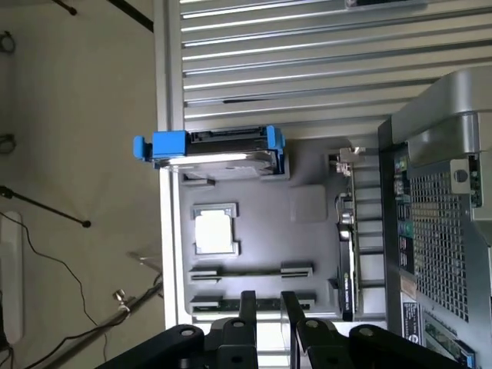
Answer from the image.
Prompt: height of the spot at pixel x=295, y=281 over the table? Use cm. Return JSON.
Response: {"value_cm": 0}

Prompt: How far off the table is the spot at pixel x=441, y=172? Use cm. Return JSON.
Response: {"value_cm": 11}

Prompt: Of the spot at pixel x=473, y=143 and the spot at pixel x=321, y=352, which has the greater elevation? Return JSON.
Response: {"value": "spot at pixel x=321, y=352"}

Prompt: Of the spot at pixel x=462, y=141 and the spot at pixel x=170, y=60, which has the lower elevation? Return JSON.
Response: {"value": "spot at pixel x=170, y=60"}

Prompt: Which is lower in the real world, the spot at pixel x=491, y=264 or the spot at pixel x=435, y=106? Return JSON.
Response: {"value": "spot at pixel x=435, y=106"}

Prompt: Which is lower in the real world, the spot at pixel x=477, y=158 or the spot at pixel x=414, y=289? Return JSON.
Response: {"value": "spot at pixel x=414, y=289"}

